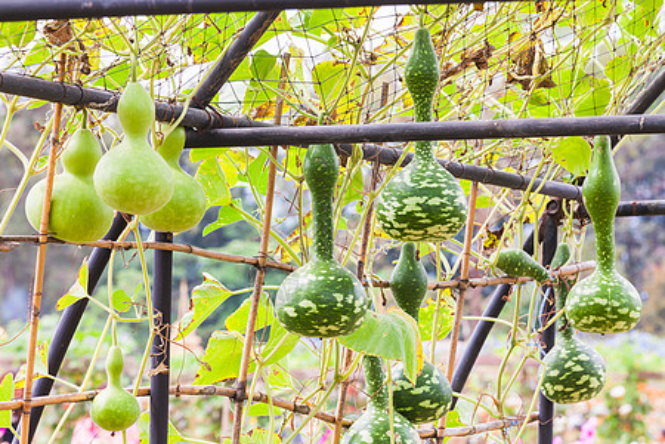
Is the black metal pipe seen at (470, 170) located more distant from the camera compared to the gourd seen at (423, 176)? Answer: Yes.
Where along the depth axis is the green leaf seen at (389, 339), counting from the camera? A rough figure will do. Answer: ~6 ft.
Farther one, point (136, 175) or point (235, 169)? Answer: Point (235, 169).
What is the distance between the green leaf seen at (389, 339) and the gourd seen at (423, 176), measured point to point? A rough figure will do. Answer: ~1 ft.
Compare the depth of point (181, 6) and point (61, 193). Which is farther? Answer: Point (61, 193).
